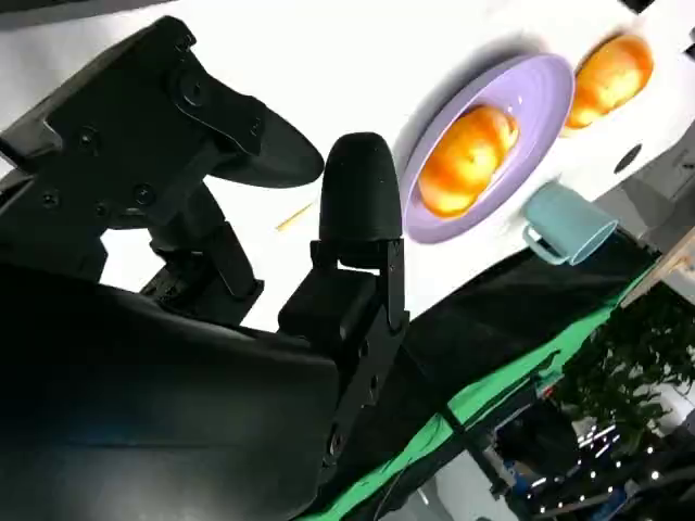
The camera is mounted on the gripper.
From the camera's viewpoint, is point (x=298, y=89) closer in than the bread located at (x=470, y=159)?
Yep
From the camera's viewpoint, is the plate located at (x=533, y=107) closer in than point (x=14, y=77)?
Nope
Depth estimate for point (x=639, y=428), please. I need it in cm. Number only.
368.0
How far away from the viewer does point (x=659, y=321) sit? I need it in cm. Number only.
352.0
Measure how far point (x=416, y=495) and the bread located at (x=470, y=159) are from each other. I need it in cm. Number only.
162.8
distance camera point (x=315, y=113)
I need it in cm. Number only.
26.0
